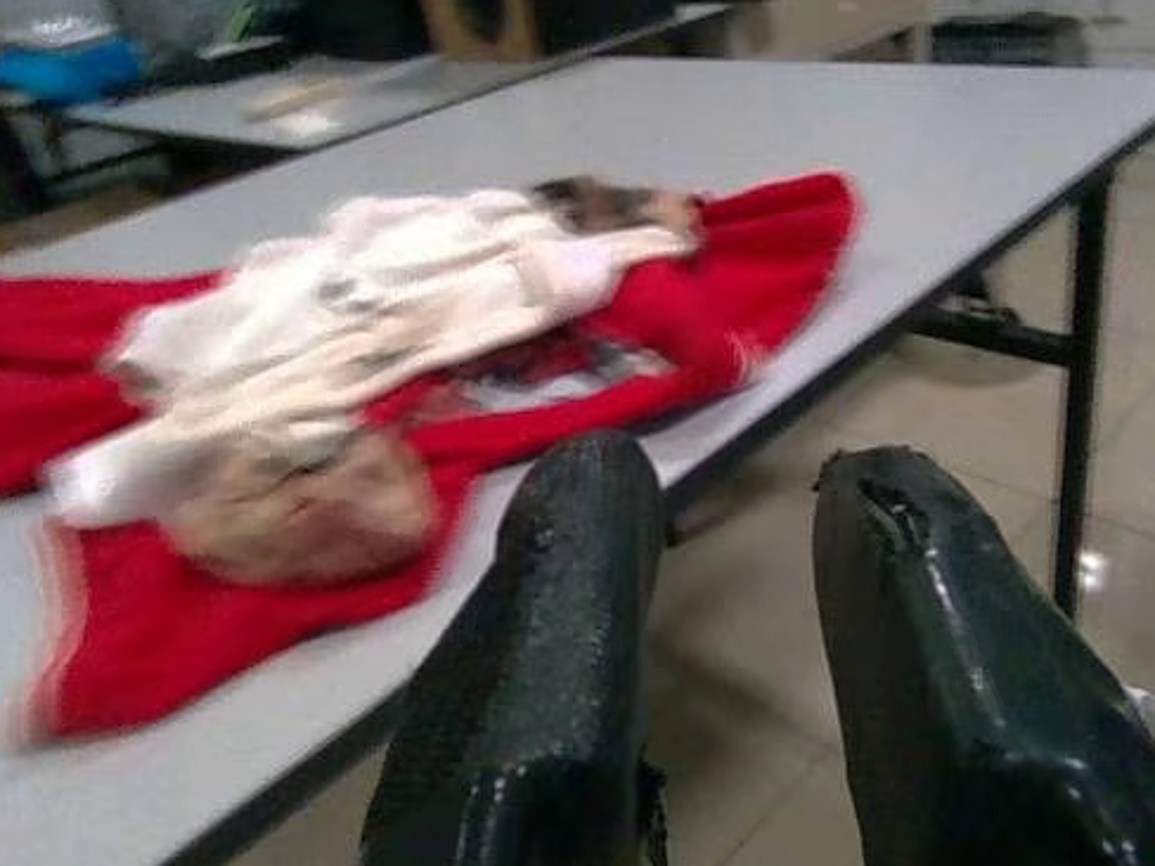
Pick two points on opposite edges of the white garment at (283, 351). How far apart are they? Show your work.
Physical size ≈ 25.8 cm
Edges: (47, 475), (548, 213)
Size in the image = √((548 - 47)² + (475 - 213)²) = 565 px
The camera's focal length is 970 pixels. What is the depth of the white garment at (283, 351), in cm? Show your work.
Depth = focal length × physical size / size in the image = 970 × 25.8 / 565 = 44.3 cm
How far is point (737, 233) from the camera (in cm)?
52.4
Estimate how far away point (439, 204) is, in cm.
53.5
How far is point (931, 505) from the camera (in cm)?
7.9
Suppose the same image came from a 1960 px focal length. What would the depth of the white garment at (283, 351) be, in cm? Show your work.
Depth = focal length × physical size / size in the image = 1960 × 25.8 / 565 = 89.5 cm
